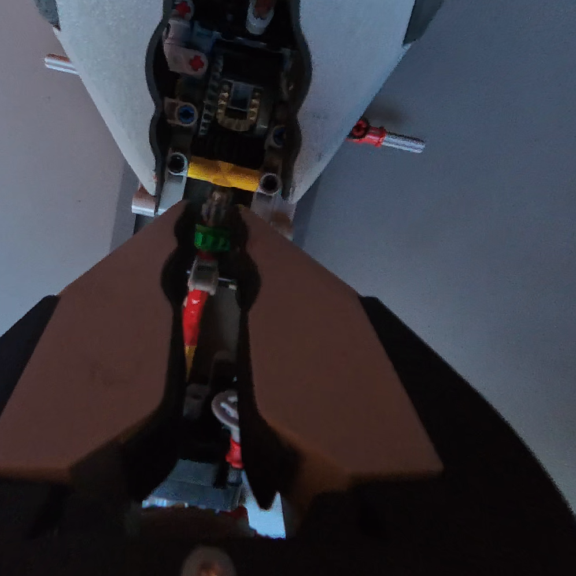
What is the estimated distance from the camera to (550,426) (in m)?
0.23

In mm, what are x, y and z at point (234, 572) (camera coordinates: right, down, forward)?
(-7, 31, 53)

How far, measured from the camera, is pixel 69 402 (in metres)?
0.07

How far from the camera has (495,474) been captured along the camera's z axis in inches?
2.81

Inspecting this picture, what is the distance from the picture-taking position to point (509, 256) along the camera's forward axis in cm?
20.8

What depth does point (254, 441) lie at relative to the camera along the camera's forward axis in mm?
74

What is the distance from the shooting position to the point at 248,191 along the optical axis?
16.3 cm

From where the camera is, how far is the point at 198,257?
15.0cm

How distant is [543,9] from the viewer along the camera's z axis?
0.18 m

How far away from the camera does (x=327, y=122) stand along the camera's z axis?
0.12 m
